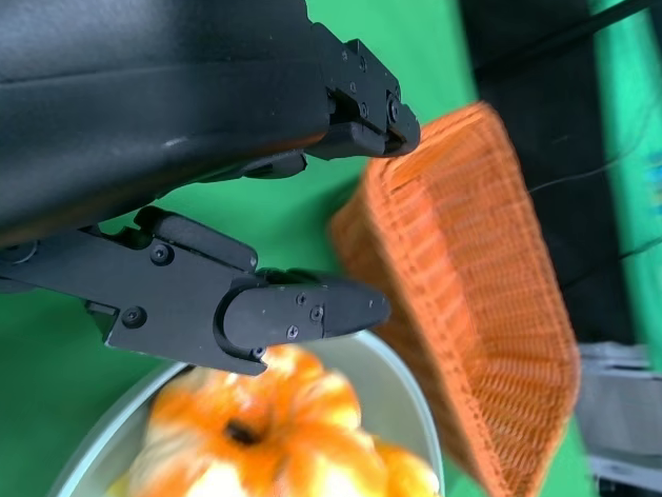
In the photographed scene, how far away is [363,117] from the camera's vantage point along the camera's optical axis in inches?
5.51

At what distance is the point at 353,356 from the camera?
223 millimetres

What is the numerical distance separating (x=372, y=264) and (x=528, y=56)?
0.637 m

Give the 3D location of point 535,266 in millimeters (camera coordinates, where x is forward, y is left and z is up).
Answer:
(376, -188, -17)

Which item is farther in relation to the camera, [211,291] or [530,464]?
[530,464]

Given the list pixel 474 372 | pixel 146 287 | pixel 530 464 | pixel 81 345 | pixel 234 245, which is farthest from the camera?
pixel 474 372

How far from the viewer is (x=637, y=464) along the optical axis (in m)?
0.964

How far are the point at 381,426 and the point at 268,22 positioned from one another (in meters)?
0.219

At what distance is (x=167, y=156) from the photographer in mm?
68

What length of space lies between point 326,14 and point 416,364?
287 millimetres

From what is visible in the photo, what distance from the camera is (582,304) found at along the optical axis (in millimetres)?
844

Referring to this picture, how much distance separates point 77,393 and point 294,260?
0.147m

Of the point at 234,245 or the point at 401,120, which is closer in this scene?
the point at 234,245

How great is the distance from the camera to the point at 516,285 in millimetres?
385

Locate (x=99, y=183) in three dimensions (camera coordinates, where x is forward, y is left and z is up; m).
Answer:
(0.062, 0.035, 0.010)

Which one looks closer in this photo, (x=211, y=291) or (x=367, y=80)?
(x=211, y=291)

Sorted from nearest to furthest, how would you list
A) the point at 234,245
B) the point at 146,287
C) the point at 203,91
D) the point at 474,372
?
the point at 203,91 < the point at 146,287 < the point at 234,245 < the point at 474,372

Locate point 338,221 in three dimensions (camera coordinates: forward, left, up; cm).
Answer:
(30.3, -0.5, 1.9)

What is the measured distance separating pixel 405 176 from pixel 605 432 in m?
1.161

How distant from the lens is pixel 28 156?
5.5cm

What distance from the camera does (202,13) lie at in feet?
0.232

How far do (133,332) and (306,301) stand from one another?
4.7 cm

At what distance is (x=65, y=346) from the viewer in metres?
0.199
